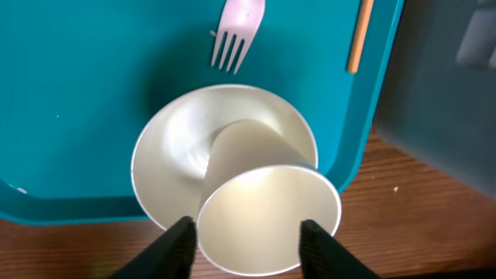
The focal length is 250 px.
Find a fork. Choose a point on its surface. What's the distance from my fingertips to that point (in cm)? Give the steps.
Where the fingertips would meet: pixel (246, 229), depth ≈ 9.5 cm
Fork: pixel (239, 23), depth ≈ 16.2 cm
Ahead = object depth - fingertip depth = 16.2 - 9.5 = 6.7 cm
Right of the fingertips ≈ -0.5 cm
Down from the fingertips ≈ -10.9 cm
Total distance = √(ahead² + right² + down²) = √(6.7² + (-0.5)² + (-10.9)²) = 12.8 cm
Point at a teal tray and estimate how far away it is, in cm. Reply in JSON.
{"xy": [77, 101], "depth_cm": 17.3}
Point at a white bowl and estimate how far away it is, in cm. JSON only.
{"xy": [170, 147], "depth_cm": 17.5}
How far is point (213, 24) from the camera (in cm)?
16.5
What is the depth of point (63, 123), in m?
0.178
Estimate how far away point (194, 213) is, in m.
0.179
